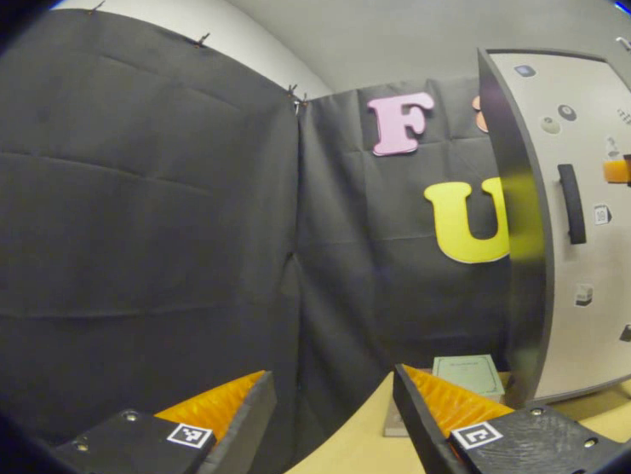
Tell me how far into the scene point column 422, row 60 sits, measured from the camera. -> I'd estimate 192.3 centimeters.
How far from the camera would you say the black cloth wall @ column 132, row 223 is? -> Depth: 55.8 centimeters.
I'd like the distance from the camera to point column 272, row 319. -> Approximately 91.9 centimeters.
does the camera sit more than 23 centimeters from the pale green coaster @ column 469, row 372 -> yes
